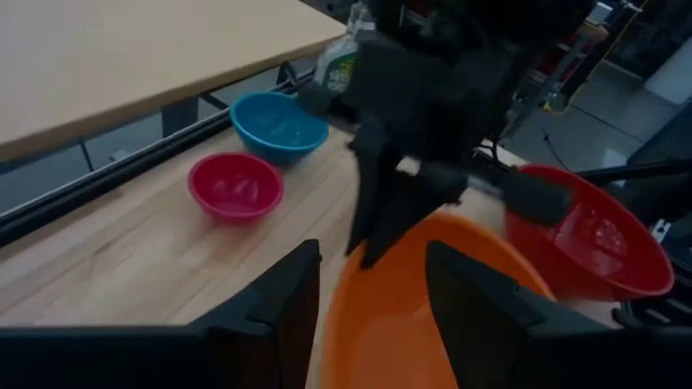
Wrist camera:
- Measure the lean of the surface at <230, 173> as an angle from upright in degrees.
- Approx. 42°.
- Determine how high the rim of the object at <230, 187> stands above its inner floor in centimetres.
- Approx. 5.1 cm.
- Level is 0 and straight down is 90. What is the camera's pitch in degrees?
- Approx. 43°.
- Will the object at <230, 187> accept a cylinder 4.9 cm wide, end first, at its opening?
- Yes.
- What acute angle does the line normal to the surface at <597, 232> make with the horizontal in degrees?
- Approx. 43°.
